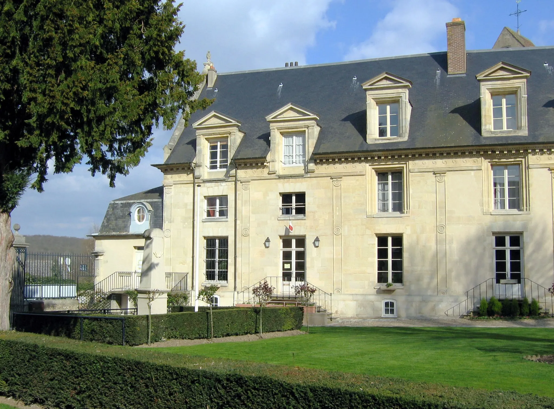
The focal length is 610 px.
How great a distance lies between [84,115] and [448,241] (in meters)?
17.2

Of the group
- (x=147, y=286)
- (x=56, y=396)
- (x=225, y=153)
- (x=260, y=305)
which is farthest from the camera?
(x=225, y=153)

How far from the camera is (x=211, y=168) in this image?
2927 centimetres

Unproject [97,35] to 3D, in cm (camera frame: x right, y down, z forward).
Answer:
(-372, -349, 1256)

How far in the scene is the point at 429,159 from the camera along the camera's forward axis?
84.6 feet

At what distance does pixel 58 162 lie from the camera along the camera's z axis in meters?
13.5

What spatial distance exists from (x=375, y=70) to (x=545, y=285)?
43.1 ft

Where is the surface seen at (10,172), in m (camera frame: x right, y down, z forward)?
(-5.86, -0.71, 13.34)

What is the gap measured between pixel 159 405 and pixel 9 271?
20.1ft

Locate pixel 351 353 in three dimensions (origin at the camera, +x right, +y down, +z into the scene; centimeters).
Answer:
(172, 345, 1401)

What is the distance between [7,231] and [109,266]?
19.5m

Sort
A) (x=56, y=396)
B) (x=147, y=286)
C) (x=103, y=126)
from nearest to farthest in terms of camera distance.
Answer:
(x=56, y=396) → (x=103, y=126) → (x=147, y=286)

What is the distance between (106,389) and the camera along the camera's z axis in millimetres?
9805

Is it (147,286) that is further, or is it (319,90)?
(319,90)

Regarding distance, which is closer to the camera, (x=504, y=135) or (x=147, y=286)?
(x=147, y=286)

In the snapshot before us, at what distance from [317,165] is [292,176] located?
49.1 inches

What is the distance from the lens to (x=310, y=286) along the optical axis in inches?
1056

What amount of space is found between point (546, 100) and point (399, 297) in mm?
10538

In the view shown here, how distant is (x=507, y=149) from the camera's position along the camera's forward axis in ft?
81.2

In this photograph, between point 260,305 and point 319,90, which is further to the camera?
point 319,90

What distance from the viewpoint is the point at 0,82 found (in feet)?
40.0

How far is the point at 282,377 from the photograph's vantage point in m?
8.00

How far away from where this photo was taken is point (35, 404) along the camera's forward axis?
10.8 metres
